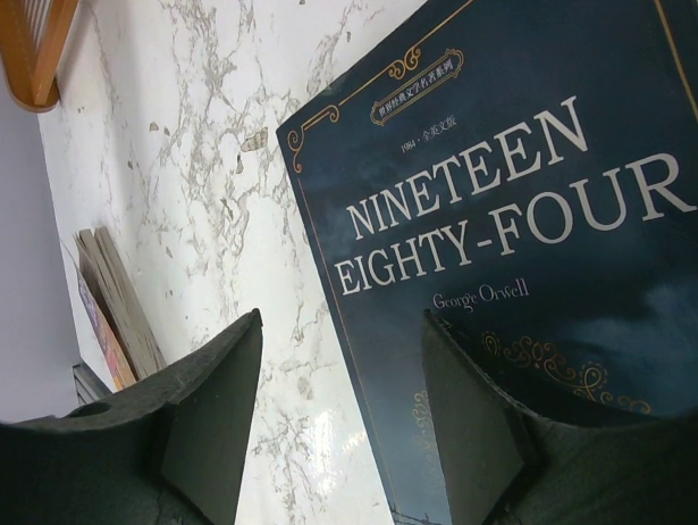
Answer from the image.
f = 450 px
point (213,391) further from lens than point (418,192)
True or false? false
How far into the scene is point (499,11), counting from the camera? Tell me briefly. From the lens, point (499,11) is about 0.110 m away.
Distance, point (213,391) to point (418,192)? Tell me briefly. As the crow flies, point (213,391) to point (418,192) is 0.087 m.
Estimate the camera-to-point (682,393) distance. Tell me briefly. The distance between the lens and point (682,393) is 0.098 m.
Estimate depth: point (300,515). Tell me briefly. The z-distance from the camera to point (300,515) is 0.275 m.
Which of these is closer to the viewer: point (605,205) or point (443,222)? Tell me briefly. Point (605,205) and point (443,222) differ in depth, and the closer of them is point (605,205).
